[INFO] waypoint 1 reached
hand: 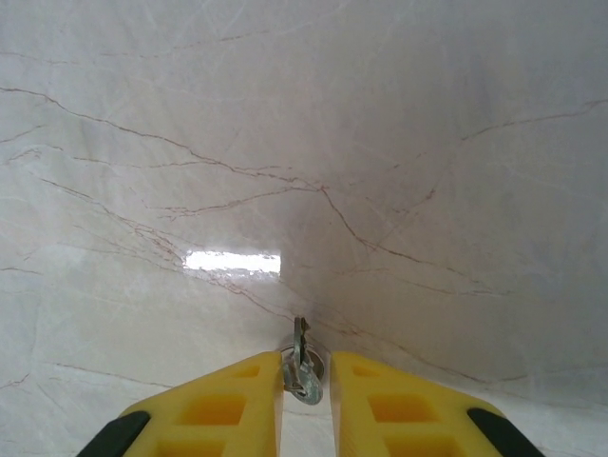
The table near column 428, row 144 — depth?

3.0 inches.

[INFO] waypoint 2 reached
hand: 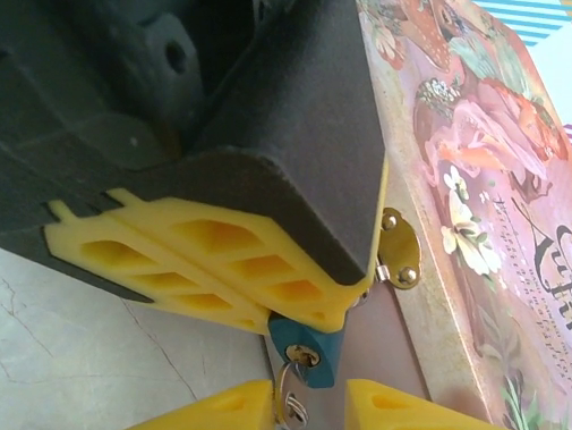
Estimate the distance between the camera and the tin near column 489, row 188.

6.2 inches.

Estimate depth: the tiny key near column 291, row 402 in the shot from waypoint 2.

3.8 inches.

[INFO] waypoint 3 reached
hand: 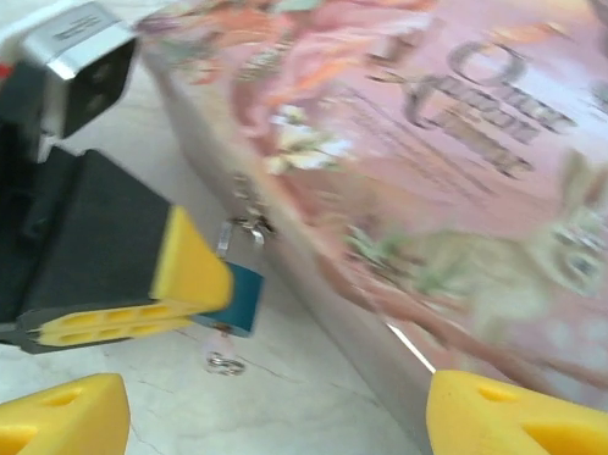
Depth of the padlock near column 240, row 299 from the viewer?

7.2 inches.

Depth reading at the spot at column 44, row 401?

3.0 inches.

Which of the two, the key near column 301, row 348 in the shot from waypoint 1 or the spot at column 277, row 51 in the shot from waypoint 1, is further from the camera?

The key near column 301, row 348 in the shot from waypoint 1.

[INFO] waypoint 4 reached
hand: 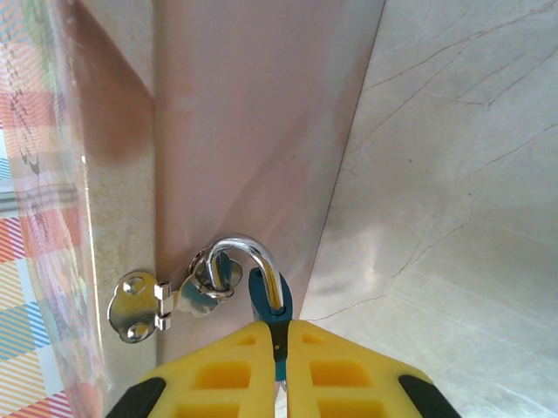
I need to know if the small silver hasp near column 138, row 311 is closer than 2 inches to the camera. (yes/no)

No.

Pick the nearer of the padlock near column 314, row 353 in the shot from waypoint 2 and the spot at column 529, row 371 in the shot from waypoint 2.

The padlock near column 314, row 353 in the shot from waypoint 2.

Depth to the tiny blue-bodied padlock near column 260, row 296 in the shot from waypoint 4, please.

3.8 inches.

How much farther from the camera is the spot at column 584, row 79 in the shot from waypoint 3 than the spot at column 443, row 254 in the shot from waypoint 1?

4.2 inches.

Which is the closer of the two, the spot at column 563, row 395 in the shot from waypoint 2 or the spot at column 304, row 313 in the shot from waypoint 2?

The spot at column 304, row 313 in the shot from waypoint 2.

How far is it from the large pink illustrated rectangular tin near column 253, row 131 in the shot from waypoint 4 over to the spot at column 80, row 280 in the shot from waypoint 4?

2.3 inches.

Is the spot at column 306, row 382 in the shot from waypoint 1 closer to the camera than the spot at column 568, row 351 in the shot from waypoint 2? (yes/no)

Yes.

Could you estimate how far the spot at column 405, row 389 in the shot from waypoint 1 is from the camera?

2.8 inches.

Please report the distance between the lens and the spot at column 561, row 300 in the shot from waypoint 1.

3.1 inches.

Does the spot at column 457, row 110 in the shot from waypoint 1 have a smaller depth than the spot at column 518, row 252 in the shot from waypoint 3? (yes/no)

Yes.

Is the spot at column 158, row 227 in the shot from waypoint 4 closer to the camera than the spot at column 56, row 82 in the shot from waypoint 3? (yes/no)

Yes.

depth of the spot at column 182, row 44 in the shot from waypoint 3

8.7 inches.

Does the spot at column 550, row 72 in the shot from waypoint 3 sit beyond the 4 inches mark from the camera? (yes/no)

Yes.

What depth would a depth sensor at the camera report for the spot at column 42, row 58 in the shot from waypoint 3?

5.7 inches.

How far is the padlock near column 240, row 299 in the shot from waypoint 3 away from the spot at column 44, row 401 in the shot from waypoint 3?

4.3 inches.

